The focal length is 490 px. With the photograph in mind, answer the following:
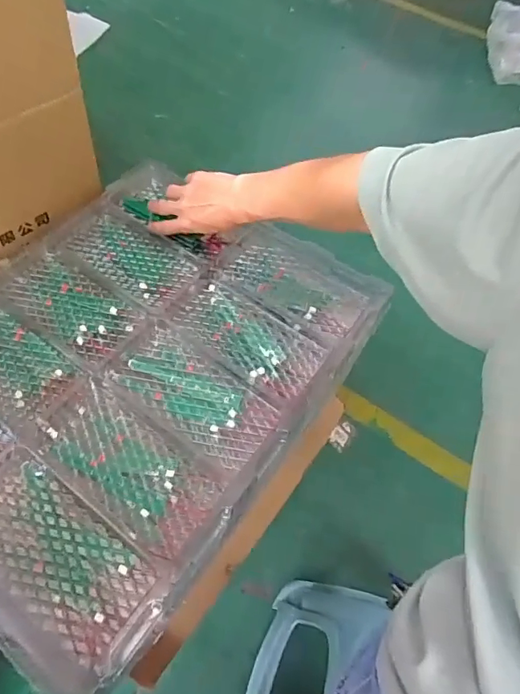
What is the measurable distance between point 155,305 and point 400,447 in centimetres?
70.8

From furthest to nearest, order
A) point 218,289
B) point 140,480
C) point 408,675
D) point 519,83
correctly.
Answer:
point 519,83 → point 218,289 → point 140,480 → point 408,675

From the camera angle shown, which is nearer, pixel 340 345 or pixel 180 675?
pixel 340 345

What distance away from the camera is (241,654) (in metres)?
0.88

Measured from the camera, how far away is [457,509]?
1.05 meters

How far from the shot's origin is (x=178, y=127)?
1.53 m

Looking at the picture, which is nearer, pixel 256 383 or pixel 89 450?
pixel 89 450

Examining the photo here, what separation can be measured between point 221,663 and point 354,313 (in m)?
0.65

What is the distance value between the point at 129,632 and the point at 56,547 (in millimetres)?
105

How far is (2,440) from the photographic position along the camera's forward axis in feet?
1.66

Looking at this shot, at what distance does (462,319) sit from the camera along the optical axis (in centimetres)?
36.3

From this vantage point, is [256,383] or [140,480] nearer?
[140,480]

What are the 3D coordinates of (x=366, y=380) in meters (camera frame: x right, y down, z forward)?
(0.246, 0.077, 1.209)

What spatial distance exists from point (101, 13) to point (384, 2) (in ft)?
3.70

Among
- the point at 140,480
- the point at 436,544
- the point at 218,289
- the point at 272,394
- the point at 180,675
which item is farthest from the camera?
the point at 436,544

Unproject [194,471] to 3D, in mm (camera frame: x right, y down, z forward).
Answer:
(-73, 131, 521)

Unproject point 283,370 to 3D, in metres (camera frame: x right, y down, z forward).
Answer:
(0.024, 0.026, 0.596)

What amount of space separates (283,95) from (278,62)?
0.17 m

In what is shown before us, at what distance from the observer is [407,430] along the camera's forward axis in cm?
112.6

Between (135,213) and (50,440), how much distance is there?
0.35m

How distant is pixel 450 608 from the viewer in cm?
42.2

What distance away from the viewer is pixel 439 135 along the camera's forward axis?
1783 millimetres

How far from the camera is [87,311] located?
604 millimetres
